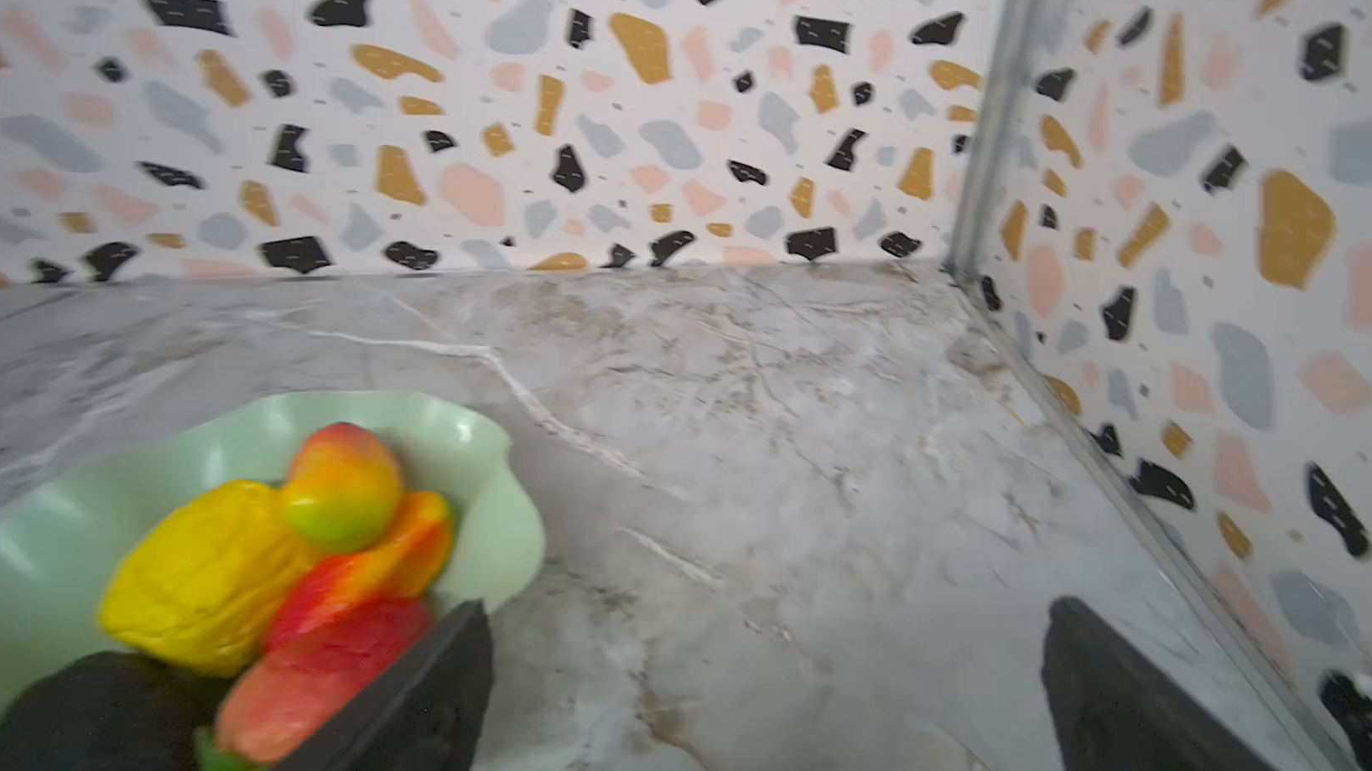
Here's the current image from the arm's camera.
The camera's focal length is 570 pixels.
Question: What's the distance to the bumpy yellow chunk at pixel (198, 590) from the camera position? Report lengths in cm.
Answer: 21.7

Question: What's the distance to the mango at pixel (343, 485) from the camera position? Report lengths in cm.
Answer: 23.7

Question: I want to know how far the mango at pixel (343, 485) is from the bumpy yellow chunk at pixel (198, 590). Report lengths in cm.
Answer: 5.6

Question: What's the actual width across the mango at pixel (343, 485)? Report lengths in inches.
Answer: 1.8

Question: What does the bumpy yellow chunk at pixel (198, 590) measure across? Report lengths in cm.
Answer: 6.0

